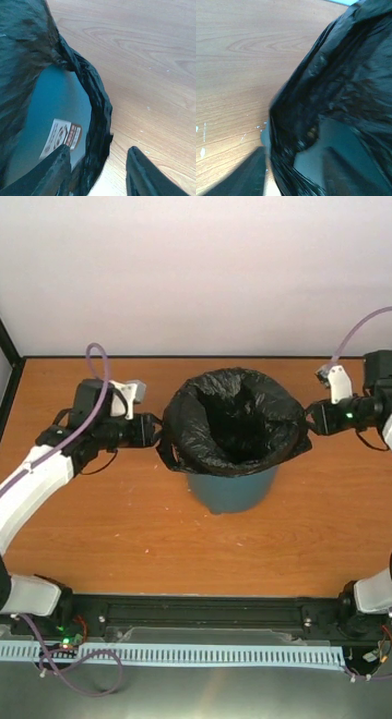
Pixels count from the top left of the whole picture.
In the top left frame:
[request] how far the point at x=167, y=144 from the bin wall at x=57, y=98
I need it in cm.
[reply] 23.5 centimetres.
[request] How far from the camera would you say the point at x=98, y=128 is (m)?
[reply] 0.121 metres.
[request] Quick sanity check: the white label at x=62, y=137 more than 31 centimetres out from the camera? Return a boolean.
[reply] False
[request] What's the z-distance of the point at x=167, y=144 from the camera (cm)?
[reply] 28.2 centimetres.
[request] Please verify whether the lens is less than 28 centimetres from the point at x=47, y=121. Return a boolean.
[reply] True
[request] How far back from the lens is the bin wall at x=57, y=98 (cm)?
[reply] 12.6 centimetres.
